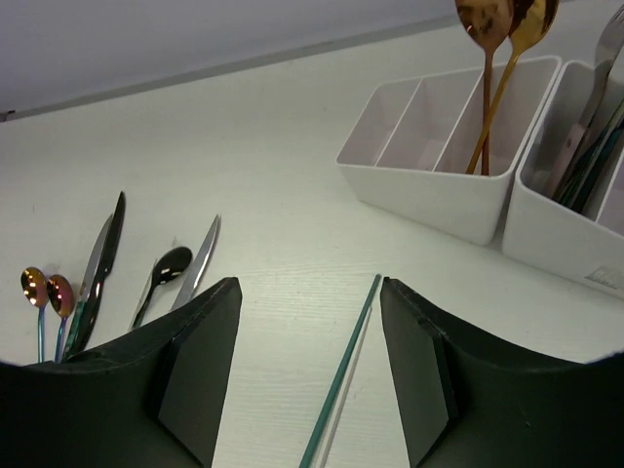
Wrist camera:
By how much, and which way, is the gold spoon at (529,21) off to the side of the gripper?
Answer:
Right 136 mm
How deep is the gold spoon at (529,21) relative to the fingertips, in the gripper's pointing direction?
Answer:
172 mm
